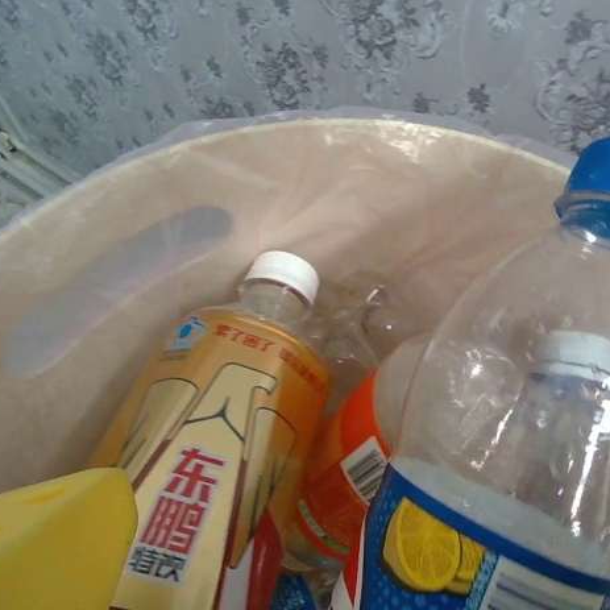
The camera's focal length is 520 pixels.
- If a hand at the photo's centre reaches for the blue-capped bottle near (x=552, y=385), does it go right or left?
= right
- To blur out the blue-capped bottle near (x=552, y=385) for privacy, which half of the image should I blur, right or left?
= right
